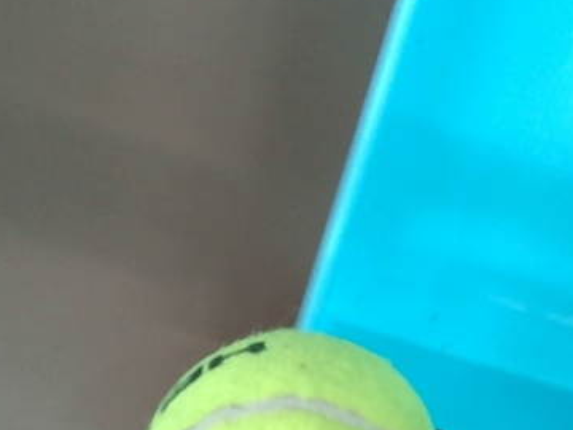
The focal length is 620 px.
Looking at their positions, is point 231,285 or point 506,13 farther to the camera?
point 231,285

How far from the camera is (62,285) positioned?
0.344 m

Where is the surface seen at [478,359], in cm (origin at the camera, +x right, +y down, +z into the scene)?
(10.2, 7.7, 31.7)

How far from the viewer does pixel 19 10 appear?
0.289 m

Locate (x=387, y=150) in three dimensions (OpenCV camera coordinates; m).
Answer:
(0.048, -0.030, 0.287)

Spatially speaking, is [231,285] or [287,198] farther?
[231,285]

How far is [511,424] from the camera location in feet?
0.908

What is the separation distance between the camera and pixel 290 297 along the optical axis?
0.327 meters

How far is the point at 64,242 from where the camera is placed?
334 millimetres

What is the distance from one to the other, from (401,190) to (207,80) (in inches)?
4.10

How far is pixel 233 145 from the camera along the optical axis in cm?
29.9

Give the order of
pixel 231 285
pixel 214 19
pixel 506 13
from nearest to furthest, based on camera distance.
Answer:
1. pixel 506 13
2. pixel 214 19
3. pixel 231 285

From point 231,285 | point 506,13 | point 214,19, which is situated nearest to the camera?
point 506,13

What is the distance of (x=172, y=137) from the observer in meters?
0.302

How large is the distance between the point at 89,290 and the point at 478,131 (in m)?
0.220

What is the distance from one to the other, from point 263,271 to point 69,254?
10.4cm

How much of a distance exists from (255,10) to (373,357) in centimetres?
18.9

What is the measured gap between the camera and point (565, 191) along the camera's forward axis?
282 millimetres

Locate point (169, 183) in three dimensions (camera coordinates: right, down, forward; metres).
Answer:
(-0.057, -0.015, 0.312)

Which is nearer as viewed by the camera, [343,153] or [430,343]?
[343,153]

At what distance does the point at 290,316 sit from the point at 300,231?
50 mm

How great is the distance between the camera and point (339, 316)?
32.2 centimetres

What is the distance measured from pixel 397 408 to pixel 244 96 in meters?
0.198
